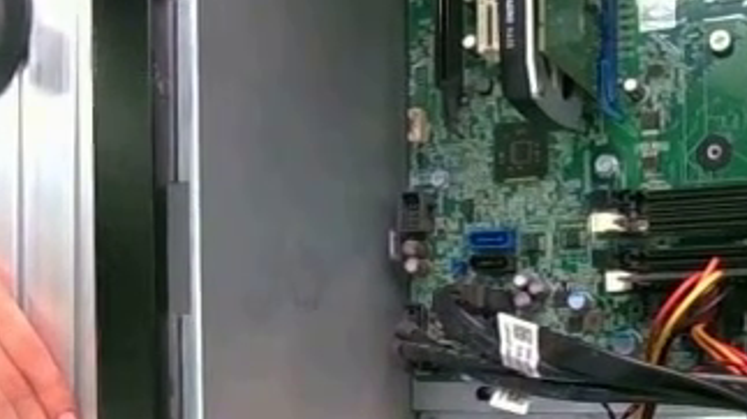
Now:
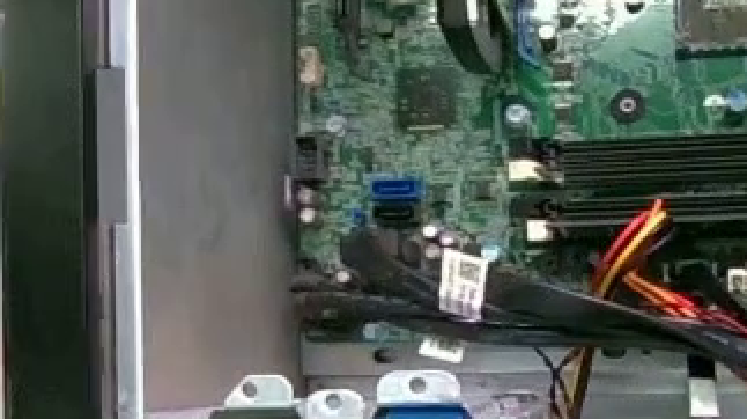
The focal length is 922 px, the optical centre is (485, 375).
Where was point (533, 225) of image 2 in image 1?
[609, 277]
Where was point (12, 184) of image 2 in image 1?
[103, 283]
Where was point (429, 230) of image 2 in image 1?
[519, 279]
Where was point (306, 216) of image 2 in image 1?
[410, 266]
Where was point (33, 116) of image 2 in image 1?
[118, 227]
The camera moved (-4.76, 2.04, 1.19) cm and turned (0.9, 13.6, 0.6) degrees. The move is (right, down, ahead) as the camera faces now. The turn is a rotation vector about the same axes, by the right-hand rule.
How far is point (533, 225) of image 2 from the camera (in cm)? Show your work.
In image 1: (609, 277)
Lens distortion: small
Corrected for the turn = (609, 277) rotated by (-0.9, -13.6, -0.6) degrees = (388, 292)
Disparity in x = 388 − 533 = -145 px
Pixels from centre = 388 − 485 = -97 px
Depth = (focal length × move right − pixels from centre × move ahead) ÷ disparity = (922 × (-4.76) − (-97) × 1.19) ÷ (-145) = (-4388.72 − (-115.43)) ÷ (-145) = -4273.29 ÷ (-145) = 29.5 cm
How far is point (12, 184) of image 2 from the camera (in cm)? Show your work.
In image 1: (103, 283)
Lens distortion: small
Corrected for the turn = (103, 283) rotated by (-0.9, -13.6, -0.6) degrees = (-188, 291)
Disparity in x = -188 − 12 = -200 px
Pixels from centre = -188 − 485 = -673 px
Depth = (focal length × move right − pixels from centre × move ahead) ÷ disparity = (922 × (-4.76) − (-673) × 1.19) ÷ (-200) = (-4388.72 − (-800.87)) ÷ (-200) = -3587.85 ÷ (-200) = 17.9 cm
